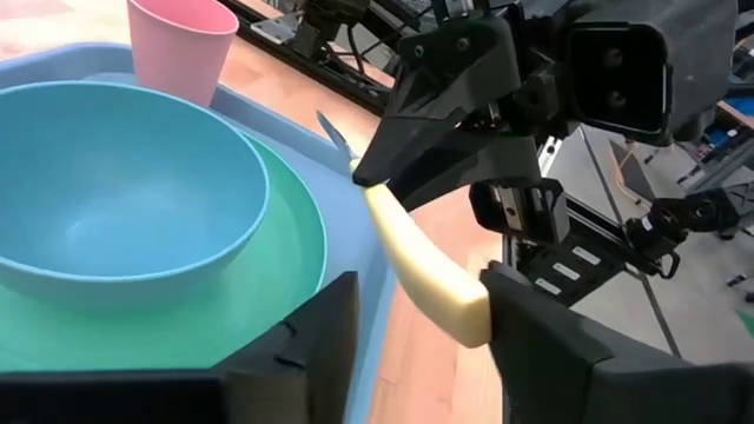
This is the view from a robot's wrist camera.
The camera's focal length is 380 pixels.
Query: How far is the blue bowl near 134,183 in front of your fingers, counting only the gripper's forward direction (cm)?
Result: 15.8
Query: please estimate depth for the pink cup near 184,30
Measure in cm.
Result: 29.2
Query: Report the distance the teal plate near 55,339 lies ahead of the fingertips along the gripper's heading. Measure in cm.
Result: 6.7
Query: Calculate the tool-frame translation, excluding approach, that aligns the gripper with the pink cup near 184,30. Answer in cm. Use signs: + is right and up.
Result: [-16.2, 9.1]
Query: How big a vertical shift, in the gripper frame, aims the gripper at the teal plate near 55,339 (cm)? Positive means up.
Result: -7.3
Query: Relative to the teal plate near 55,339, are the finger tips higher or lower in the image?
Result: higher
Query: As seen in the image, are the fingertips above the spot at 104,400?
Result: yes
